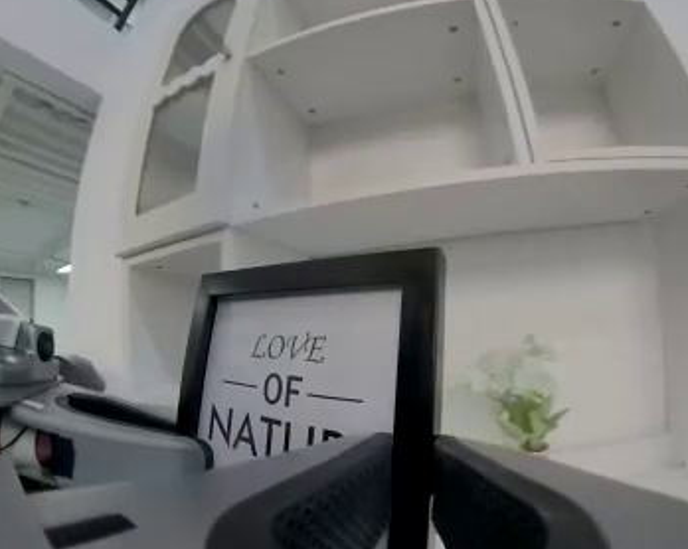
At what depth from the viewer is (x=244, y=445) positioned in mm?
136

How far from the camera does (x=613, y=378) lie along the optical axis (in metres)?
0.378

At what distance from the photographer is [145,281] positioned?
57.5cm

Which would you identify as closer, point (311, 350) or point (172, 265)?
point (311, 350)

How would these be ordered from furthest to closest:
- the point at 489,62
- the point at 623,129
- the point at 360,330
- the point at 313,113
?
the point at 313,113 → the point at 623,129 → the point at 489,62 → the point at 360,330

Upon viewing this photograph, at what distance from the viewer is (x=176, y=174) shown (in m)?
0.504

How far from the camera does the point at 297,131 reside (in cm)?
65.9

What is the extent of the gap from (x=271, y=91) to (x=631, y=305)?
2.658 ft

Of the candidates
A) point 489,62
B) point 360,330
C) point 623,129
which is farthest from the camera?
point 623,129

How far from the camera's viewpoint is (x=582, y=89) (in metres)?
0.465

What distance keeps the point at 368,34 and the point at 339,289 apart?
0.528 metres

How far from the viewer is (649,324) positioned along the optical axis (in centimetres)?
36.0

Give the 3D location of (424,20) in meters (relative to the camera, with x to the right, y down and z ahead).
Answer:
(0.107, -0.426, 0.405)

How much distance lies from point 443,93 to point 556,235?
0.390m

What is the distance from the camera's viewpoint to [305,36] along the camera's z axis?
0.455 metres

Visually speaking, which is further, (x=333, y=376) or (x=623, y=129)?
(x=623, y=129)

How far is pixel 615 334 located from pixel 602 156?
352 millimetres

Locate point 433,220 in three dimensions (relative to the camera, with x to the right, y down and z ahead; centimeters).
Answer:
(13.8, -8.8, 45.1)

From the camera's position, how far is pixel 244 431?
0.453 ft

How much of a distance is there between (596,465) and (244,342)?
60.8 centimetres

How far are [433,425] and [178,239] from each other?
0.508 m

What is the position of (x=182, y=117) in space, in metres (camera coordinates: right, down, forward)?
(-0.313, -0.292, 0.527)

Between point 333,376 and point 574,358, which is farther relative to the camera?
point 574,358
